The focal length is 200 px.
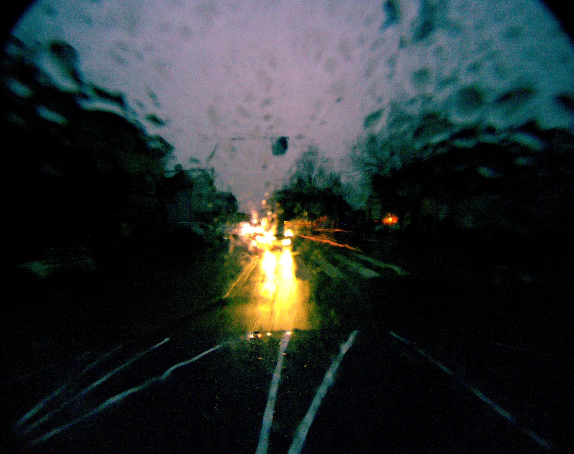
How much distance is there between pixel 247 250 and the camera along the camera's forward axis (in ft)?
47.5

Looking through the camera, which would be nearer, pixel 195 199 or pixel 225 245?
pixel 225 245

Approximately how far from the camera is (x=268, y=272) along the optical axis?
294 inches

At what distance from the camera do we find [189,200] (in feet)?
78.0

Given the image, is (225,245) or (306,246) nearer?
(306,246)

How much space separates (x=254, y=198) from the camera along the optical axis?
35.1 ft

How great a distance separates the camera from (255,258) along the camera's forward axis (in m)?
10.7

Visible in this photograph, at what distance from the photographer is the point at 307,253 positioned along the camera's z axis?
11.8 m

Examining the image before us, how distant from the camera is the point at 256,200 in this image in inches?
425

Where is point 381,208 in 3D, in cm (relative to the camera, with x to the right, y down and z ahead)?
(2177, -488, 4711)

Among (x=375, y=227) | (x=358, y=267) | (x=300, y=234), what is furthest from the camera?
(x=300, y=234)

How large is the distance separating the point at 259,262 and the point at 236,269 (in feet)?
6.23

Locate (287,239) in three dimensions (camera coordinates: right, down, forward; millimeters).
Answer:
(-63, 817, 16292)

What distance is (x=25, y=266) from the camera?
4475mm

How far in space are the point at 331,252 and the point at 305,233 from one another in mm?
15513

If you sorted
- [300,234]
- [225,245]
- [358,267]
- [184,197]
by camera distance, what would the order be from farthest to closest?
[300,234] > [184,197] > [225,245] > [358,267]

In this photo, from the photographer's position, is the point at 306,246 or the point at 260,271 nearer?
the point at 260,271

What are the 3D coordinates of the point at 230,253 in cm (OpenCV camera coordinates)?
(-355, 150, 1237)

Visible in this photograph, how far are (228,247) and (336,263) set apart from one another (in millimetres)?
10070

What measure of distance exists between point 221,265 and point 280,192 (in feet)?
197

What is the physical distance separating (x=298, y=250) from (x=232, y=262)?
16.4 feet

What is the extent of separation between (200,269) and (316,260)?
195 inches

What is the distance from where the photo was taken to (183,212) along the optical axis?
23858mm
